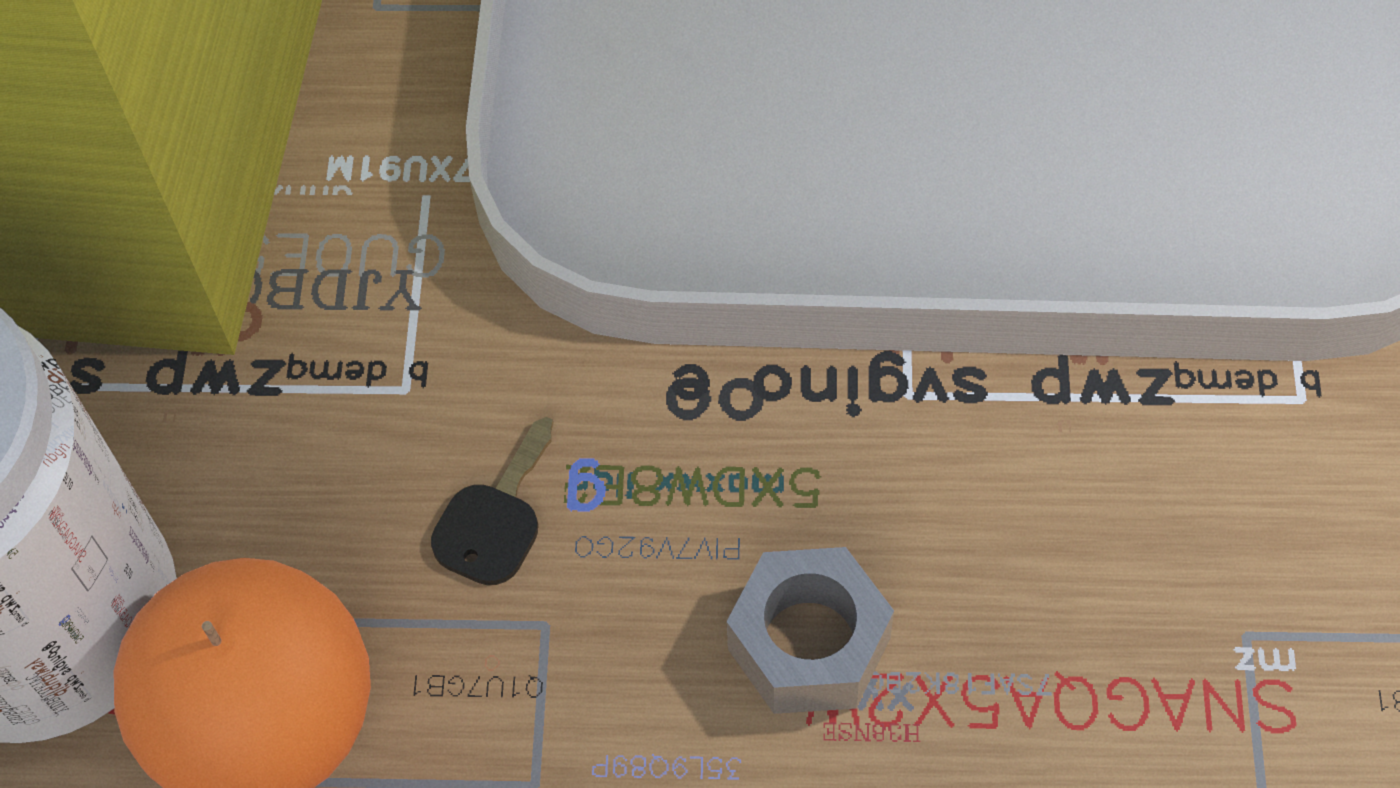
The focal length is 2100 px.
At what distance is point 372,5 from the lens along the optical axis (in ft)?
2.241

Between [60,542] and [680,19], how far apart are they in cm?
27.6

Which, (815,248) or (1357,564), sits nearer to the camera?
(1357,564)

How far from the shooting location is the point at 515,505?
593 millimetres

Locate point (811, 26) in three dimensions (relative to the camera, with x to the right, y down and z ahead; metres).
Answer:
(0.036, -0.117, 0.670)

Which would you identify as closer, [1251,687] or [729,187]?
[1251,687]

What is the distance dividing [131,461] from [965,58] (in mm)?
283

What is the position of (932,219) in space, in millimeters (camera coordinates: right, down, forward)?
(70, -53, 634)

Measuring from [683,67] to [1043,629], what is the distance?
214 mm

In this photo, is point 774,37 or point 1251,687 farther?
point 774,37

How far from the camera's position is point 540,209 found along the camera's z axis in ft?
2.100

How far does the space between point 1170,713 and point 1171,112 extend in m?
0.195

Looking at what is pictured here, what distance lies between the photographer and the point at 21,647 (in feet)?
1.683

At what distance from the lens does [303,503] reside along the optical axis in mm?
599

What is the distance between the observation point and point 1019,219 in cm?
63.3

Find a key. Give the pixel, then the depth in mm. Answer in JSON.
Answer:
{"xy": [492, 519], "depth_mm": 591}

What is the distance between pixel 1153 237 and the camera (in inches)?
24.76

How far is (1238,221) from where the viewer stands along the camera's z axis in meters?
0.631
